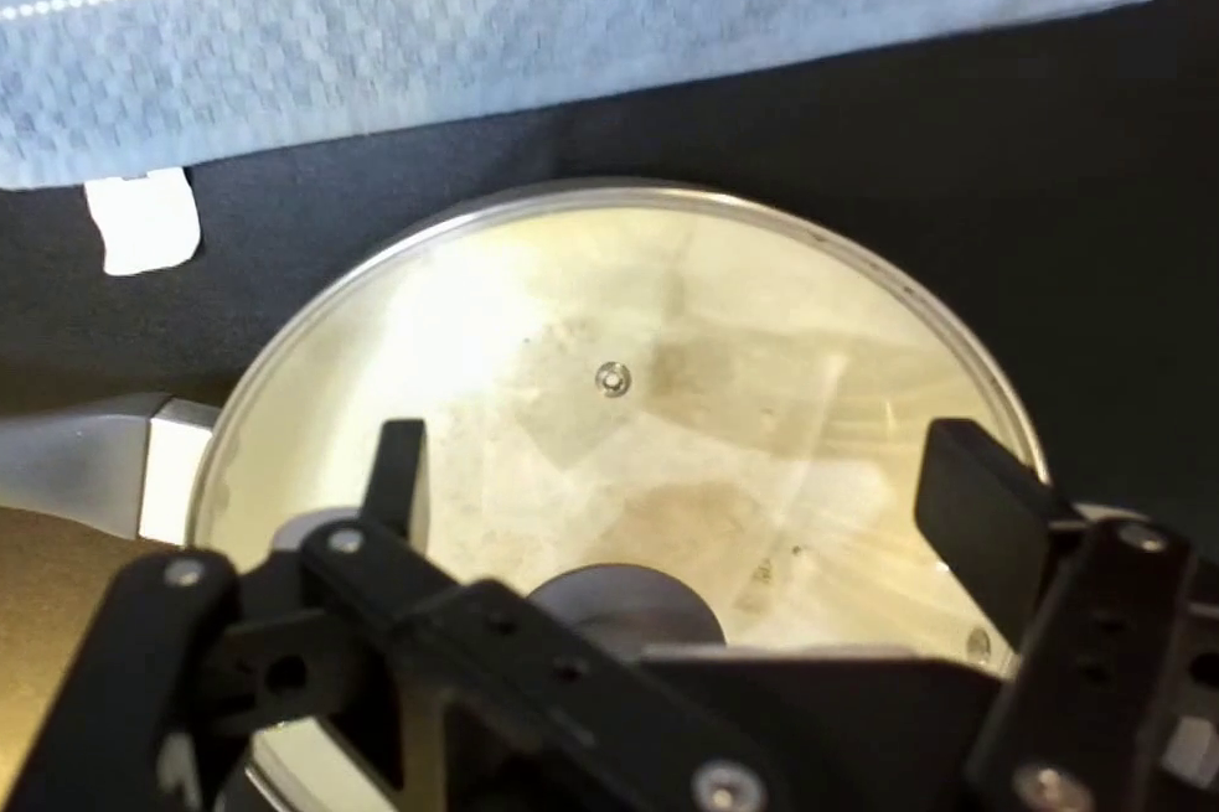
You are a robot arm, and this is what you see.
Q: Does the white tag at pixel (146, 220) surpass 2 cm in width?
A: yep
Q: From this vantage point, how far off is the lid at pixel (626, 293) in cm? Leave out the unit.
A: 32.6
Q: how far apart the towel at pixel (515, 45) and the white tag at pixel (146, 220)
Use cm. Leave out the unit.
A: 14.2
Q: What is the depth value of the knob at pixel (629, 599) in cm? Leave out the unit.
A: 24.9
